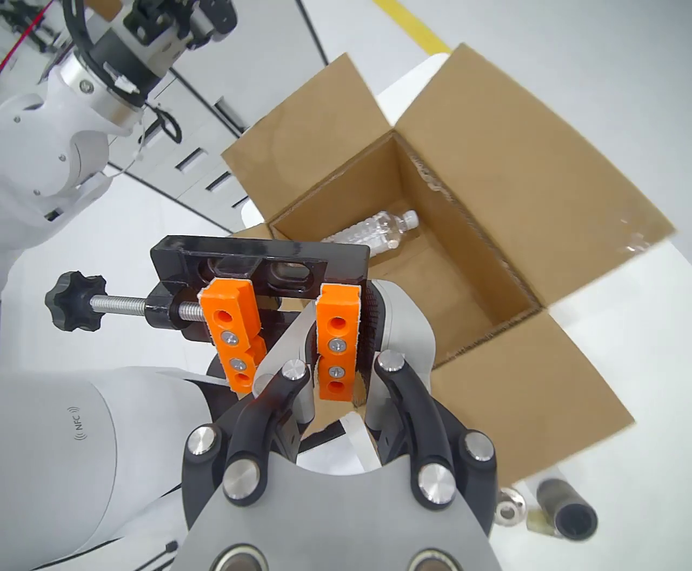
- How far does the box at x=513, y=163 lie from the point of view of this shot?
(A) 0.561 m (B) 0.268 m (C) 0.128 m (D) 1.175 m
- (B) 0.268 m
- The bottle at x=373, y=232 or pixel x=358, y=135: which one is farther away from the camera?
(A) pixel x=358, y=135 (B) the bottle at x=373, y=232
- (B) the bottle at x=373, y=232
- how far away is the dark short tube at x=566, y=517 from the camera in this shot
(A) 0.294 m (B) 0.181 m
- (A) 0.294 m
- How far does the camera sit from pixel x=302, y=180?
(A) 0.051 m (B) 0.101 m (C) 0.199 m (D) 0.394 m
- (D) 0.394 m
- What's the depth to pixel x=513, y=73?
(A) 0.264 m (B) 2.504 m (C) 1.183 m (D) 0.559 m
- (C) 1.183 m
- Which one's further back, pixel x=90, y=485 or pixel x=477, y=28?
(A) pixel x=90, y=485 (B) pixel x=477, y=28
- (B) pixel x=477, y=28
- Judging from the image, how far is pixel x=302, y=180 from the dark short tube at x=566, y=517?
(A) 0.906 m (B) 0.558 m
- (B) 0.558 m
- the depth at pixel x=516, y=104?
(A) 0.266 m (B) 0.404 m
- (A) 0.266 m
